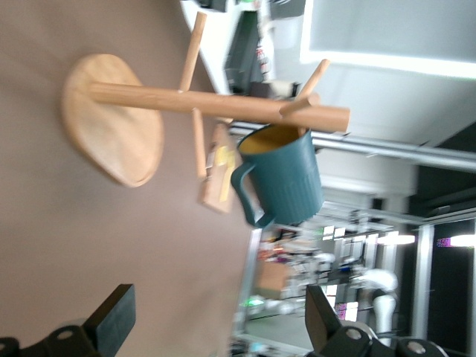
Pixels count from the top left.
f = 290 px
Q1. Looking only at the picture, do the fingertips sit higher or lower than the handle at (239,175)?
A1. lower

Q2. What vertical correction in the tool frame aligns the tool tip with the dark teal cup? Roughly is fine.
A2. up: 69 millimeters

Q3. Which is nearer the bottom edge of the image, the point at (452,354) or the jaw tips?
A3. the point at (452,354)

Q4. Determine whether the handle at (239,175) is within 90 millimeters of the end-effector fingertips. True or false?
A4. false

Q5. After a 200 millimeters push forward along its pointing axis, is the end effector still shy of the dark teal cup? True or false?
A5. false

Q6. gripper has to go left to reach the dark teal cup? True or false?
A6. false

